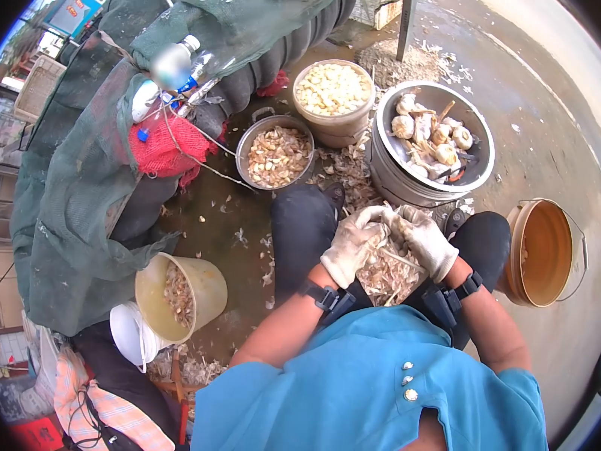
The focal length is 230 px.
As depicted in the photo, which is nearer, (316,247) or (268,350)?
(268,350)

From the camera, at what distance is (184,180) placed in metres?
0.927

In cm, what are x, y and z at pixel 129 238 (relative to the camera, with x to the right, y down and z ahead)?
(-55.8, 3.8, 60.0)

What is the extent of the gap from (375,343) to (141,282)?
0.829 m

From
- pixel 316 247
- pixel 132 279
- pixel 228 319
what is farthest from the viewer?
pixel 228 319

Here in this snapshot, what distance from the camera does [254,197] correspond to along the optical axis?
3.039 feet

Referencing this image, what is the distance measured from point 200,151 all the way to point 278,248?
10.02 inches

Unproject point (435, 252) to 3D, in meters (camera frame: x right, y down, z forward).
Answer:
(0.194, 0.038, 0.288)

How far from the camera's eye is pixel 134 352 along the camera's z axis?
27.41 inches

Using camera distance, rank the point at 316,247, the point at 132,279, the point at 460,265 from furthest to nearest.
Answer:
the point at 132,279
the point at 316,247
the point at 460,265

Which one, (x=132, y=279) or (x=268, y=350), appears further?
(x=132, y=279)

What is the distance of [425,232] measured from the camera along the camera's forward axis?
306mm

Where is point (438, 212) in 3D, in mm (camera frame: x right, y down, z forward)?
(524, -50, 765)

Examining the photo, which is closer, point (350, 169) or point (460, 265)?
point (460, 265)

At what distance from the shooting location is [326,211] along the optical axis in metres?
0.415

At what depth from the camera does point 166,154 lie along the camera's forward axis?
0.403 metres

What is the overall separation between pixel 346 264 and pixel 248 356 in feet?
0.678

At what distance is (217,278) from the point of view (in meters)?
0.850

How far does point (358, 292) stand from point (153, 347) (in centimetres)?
80.1

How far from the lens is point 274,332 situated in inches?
12.41

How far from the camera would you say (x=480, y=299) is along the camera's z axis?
246 mm

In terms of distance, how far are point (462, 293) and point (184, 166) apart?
591mm

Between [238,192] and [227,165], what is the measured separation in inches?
6.04
